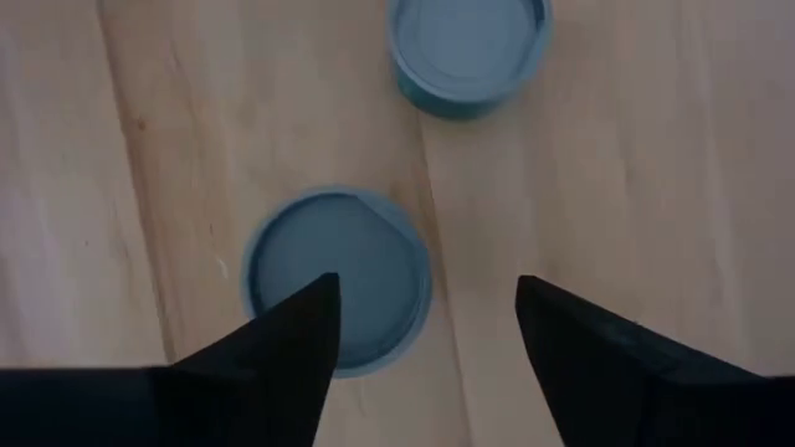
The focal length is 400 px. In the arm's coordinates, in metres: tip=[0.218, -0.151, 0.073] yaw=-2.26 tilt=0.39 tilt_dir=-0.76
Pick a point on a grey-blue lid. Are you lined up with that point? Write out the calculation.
Grey-blue lid: at (379, 276)
Spot straight below the gripper: (428, 286)
Error right in the image ≈ -0.017 m
Error up in the image ≈ 0.004 m
Image right, in the arm's axes = (cos(yaw), sin(yaw)) = (cos(-2.26), sin(-2.26)) = (-0.636, -0.772)
Image up, in the arm's axes = (-sin(yaw), cos(yaw)) = (0.772, -0.636)
Move = error right × image right + error up × image up = -0.017 × (-0.636, -0.772) + 0.004 × (0.772, -0.636) = (0.014, 0.011) m
Goal = tip + move = (0.218, -0.151) + (0.014, 0.011) = (0.232, -0.140) m
Length of the move = √(0.014² + 0.011²) = 0.018 m
Lined up (within 0.02 m)? 0.018 < 0.02, so yes
